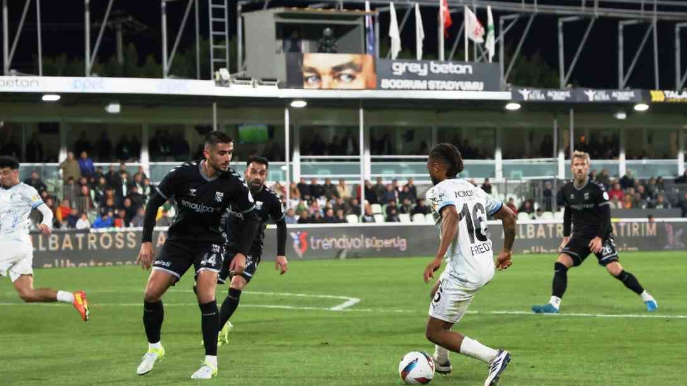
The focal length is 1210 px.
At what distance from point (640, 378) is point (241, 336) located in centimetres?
591

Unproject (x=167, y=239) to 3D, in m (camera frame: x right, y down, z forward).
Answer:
(-1.59, 0.42, 11.01)

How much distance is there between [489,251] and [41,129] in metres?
37.0

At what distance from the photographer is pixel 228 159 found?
34.9ft

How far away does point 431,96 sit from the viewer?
4621 centimetres

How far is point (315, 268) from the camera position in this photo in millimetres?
30475

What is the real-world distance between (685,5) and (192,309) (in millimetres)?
40323

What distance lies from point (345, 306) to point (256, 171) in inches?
225

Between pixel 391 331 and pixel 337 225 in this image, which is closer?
pixel 391 331

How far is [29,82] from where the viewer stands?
40.2 m

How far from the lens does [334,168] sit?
4767 centimetres

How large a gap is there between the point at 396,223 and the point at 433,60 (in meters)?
10.7

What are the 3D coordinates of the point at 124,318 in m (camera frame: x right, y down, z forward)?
(-3.11, 1.79, 17.35)

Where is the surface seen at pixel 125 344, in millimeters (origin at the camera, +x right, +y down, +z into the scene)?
(-2461, 1707, 13754)

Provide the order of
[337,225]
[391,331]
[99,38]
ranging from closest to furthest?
[391,331] → [337,225] → [99,38]

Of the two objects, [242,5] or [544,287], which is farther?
[242,5]

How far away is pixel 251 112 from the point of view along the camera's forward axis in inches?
1881

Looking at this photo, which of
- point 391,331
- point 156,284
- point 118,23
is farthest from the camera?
point 118,23

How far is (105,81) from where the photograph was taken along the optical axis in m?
41.0

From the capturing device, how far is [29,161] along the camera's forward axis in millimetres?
44182

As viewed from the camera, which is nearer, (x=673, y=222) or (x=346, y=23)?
(x=673, y=222)

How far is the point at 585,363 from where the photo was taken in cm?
1122

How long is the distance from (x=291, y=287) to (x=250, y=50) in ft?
80.6
